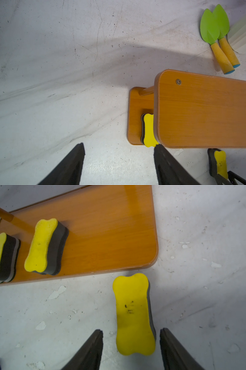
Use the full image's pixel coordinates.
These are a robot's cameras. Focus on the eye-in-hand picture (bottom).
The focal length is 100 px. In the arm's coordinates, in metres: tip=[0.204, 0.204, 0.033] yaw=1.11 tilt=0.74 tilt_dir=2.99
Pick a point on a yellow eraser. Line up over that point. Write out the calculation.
Yellow eraser: pixel (133, 313)
Where the gripper would land: (131, 333)
Error right in the picture ~ 0.000 m
Error up in the picture ~ 0.017 m
Picture right, in the arm's axes = (cos(yaw), sin(yaw)) = (cos(1.11), sin(1.11)) = (0.445, 0.896)
Picture up, in the arm's axes = (-sin(yaw), cos(yaw)) = (-0.896, 0.445)
Move = error right * picture right + error up * picture up = 0.000 * (0.445, 0.896) + 0.017 * (-0.896, 0.445) = (-0.015, 0.008) m
New position = tip + move = (0.204, 0.204) + (-0.015, 0.008) = (0.189, 0.212) m
Distance to move = sqrt((-0.015)**2 + 0.008**2) = 0.017 m
Lined up already (within 0.02 m)? 0.017 < 0.02, so yes
